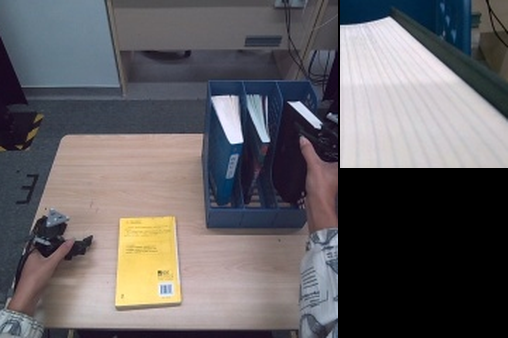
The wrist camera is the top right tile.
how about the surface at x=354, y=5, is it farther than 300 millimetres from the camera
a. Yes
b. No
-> b. No
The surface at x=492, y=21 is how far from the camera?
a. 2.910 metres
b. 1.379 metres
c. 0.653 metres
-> b. 1.379 metres
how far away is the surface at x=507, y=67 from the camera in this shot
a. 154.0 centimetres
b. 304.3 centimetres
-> a. 154.0 centimetres
